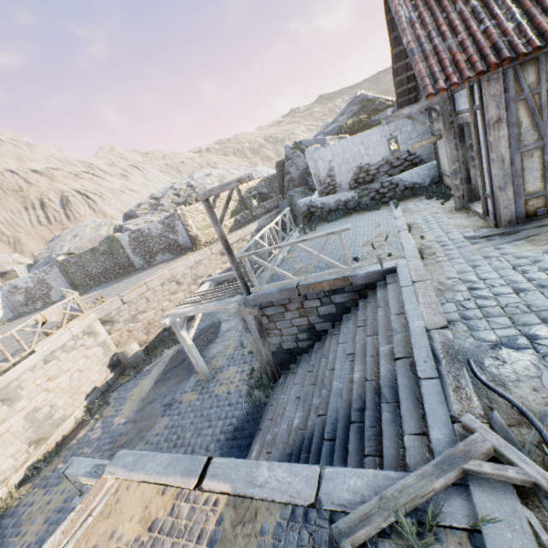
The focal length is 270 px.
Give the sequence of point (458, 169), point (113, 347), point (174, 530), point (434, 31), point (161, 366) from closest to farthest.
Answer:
point (174, 530) < point (434, 31) < point (458, 169) < point (161, 366) < point (113, 347)

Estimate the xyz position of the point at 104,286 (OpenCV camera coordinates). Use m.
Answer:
(-13.08, 0.96, 21.08)

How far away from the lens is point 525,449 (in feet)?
7.27

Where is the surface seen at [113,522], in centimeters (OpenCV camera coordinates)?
(-177, 275, 303)

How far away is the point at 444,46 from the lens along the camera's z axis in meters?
5.12

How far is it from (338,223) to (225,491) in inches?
401

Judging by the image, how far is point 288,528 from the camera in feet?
7.77

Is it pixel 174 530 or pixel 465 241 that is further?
pixel 465 241

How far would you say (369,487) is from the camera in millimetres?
2402

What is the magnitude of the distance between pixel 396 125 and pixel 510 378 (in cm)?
1056

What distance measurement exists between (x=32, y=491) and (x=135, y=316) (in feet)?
25.2

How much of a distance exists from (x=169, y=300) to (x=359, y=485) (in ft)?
50.2

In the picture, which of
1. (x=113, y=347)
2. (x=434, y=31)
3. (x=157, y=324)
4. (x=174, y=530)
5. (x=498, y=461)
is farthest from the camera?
(x=157, y=324)

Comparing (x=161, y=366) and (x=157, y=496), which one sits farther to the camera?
(x=161, y=366)

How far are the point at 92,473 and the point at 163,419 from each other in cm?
567

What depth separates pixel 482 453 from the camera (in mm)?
2174

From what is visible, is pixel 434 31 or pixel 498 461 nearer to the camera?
pixel 498 461

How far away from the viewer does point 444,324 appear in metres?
3.75

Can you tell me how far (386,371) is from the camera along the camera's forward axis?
393 cm

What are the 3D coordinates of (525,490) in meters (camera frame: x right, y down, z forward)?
(1.84, 1.59, 2.01)

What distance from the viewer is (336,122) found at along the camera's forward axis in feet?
81.0

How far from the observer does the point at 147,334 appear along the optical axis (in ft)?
50.1

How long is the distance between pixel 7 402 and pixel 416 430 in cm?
1302
